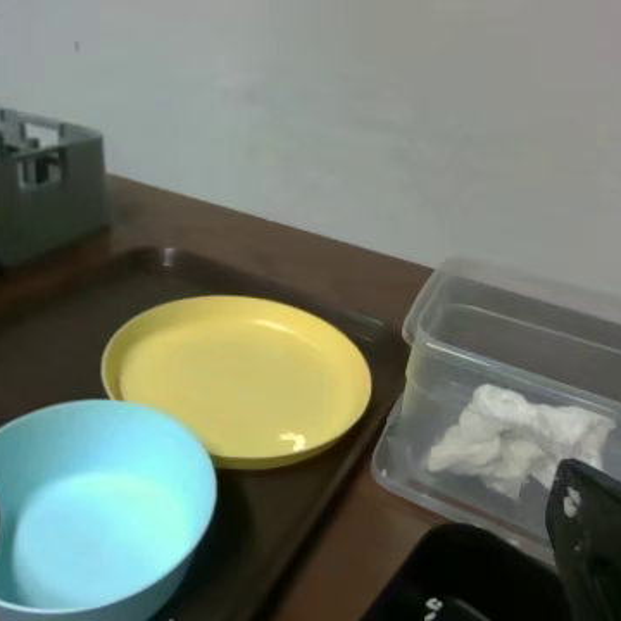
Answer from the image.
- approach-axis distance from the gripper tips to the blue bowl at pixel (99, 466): 17.0 cm
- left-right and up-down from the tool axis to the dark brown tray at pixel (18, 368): 17.2 cm to the left and 13.0 cm down
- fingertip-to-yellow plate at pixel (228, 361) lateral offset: 2.6 cm to the left
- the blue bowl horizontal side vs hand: Left
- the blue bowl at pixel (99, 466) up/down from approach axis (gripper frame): 13.5 cm down
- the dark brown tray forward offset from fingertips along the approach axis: 26.6 cm
